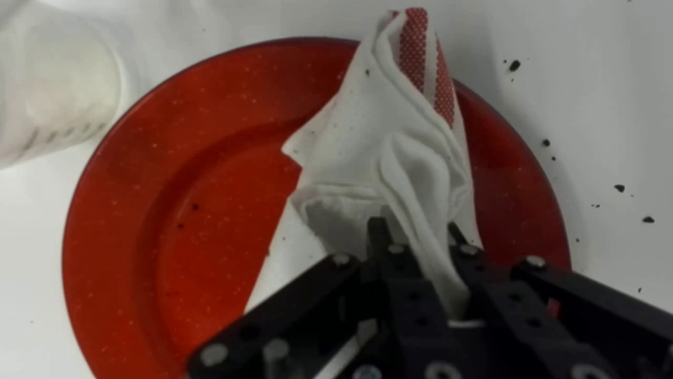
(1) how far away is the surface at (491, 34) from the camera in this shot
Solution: approximately 7.5 inches
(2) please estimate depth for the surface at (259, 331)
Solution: approximately 3.5 inches
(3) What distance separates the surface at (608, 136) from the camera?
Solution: approximately 7.8 inches
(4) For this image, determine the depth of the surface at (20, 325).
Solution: approximately 9.8 inches
